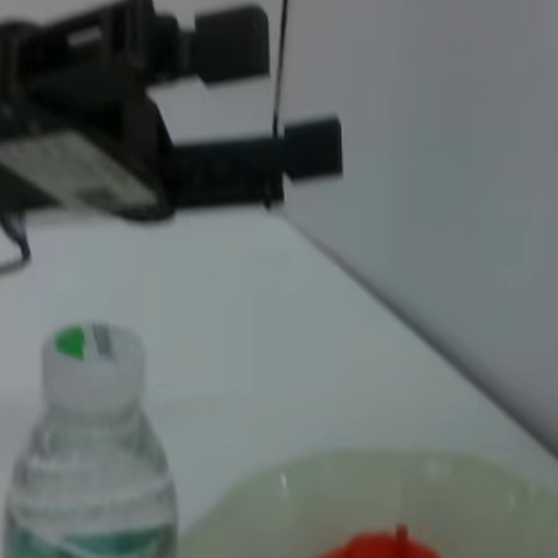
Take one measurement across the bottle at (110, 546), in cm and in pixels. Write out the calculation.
Real size ≈ 5.6 cm
Opposite edges: (6, 546), (174, 546)
Apparent size = 174 − 6 = 168 px
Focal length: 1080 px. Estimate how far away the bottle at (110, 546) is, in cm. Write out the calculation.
Distance from the camera = focal length × real size / apparent size = 1080 × 5.6 / 168 = 36.0 cm
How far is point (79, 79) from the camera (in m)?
0.299
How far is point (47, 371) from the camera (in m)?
0.349
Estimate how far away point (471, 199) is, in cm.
70.8
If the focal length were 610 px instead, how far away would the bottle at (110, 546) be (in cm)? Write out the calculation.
Distance from the camera = focal length × real size / apparent size = 610 × 5.6 / 168 = 20.3 cm
